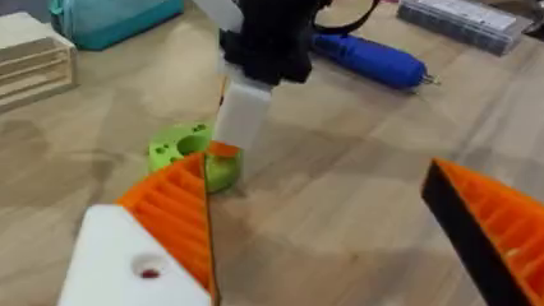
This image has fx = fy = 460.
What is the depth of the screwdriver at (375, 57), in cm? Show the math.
Real span ~ 4.4 cm
Edge pixels: (368, 77), (380, 44)
Span in pixels = sqrt((380 - 368)**2 + (77 - 44)**2) = 35 px
Distance = focal length * real span / span in pixels = 460 * 4.4 / 35 = 57.8 cm
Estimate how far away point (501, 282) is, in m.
0.134
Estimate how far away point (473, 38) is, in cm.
76.5
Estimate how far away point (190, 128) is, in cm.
46.0
